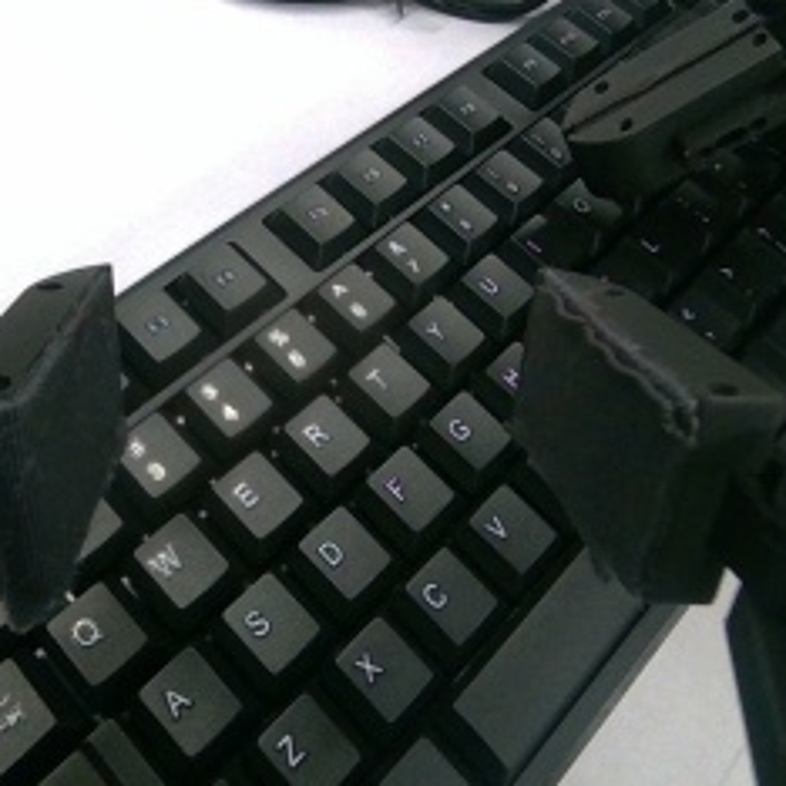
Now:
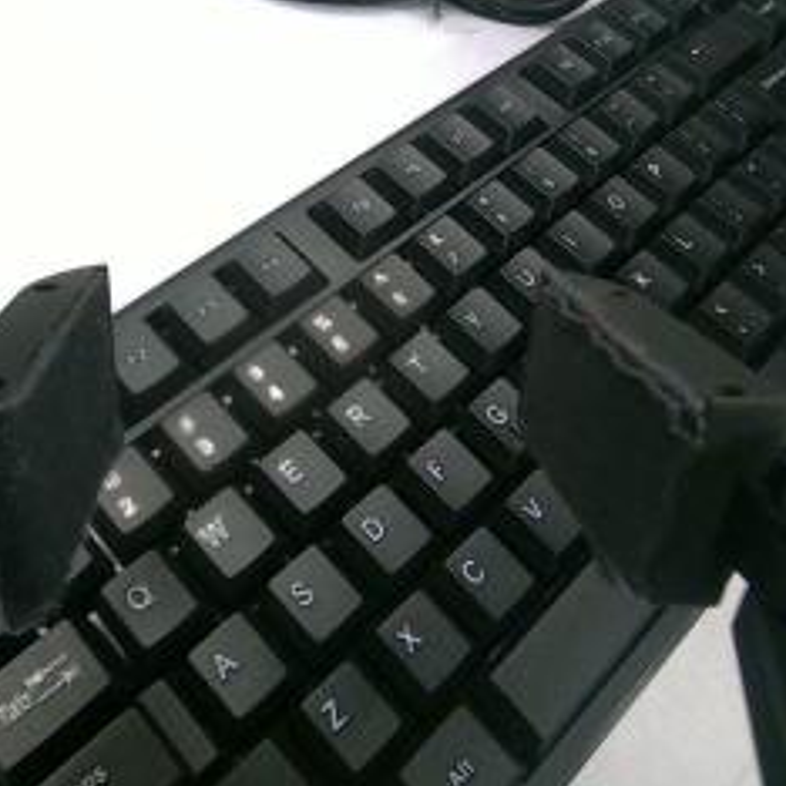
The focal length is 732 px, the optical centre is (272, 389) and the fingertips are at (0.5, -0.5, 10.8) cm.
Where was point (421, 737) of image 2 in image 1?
[382, 770]
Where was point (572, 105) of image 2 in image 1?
[536, 106]
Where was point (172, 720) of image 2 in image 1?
[122, 762]
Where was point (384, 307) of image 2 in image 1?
[343, 320]
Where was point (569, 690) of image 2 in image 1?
[534, 715]
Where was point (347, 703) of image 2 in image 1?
[304, 738]
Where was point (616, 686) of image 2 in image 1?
[583, 709]
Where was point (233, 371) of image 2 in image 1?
[185, 390]
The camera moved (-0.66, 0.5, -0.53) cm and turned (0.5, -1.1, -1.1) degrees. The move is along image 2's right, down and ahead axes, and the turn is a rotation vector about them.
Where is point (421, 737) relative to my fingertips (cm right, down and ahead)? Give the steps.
Match in image 1: (382, 770)
Lens distortion: small
With the camera's turn undone = (382, 770) rotated by (-0.5, 1.1, 1.1) degrees = (389, 782)
Parallax in y = 782 − 737 = 45 px
Pixels from centre = 782 − 389 = 393 px
Depth = (focal length × move down − pixels from centre × move ahead) / parallax = (732 × 0.5 − 393 × (-0.53)) / 45 = (366 − (-208.29)) / 45 = 574.29 / 45 = 12.8 cm
Right of the camera = (x − centre x) × depth / focal length = (421 − 272) × 12.8 / 732 = 2.6 cm
Down from the camera = (y − centre y) × depth / focal length = (737 − 389) × 12.8 / 732 = 6.1 cm
Offset = (right, down, depth) − fingertips = (2.6, 6.1, 12.8) − (0.5, -0.5, 10.8) = (2.1, 6.6, 2.0) cm
Would the fingertips close on that exact spot? no
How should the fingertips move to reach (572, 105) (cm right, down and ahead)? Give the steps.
Match in image 1: (536, 106)
Lens distortion: small
With the camera's turn undone = (536, 106) rotated by (-0.5, 1.1, 1.1) degrees = (556, 117)
Parallax in x = 556 − 572 = -16 px
Pixels from centre = 556 − 272 = 284 px
Depth = (focal length × move right − pixels from centre × move ahead) / parallax = (732 × (-0.66) − 284 × (-0.53)) / (-16) = (-483.12 − (-150.52)) / (-16) = -332.6 / (-16) = 20.8 cm
Right of the camera = (x − centre x) × depth / focal length = (572 − 272) × 20.8 / 732 = 8.5 cm
Down from the camera = (y − centre y) × depth / focal length = (105 − 389) × 20.8 / 732 = -8.1 cm
Offset = (right, down, depth) − fingertips = (8.5, -8.1, 20.8) − (0.5, -0.5, 10.8) = (8.0, -7.6, 10.0) cm
Would the fingertips close on that exact spot? no
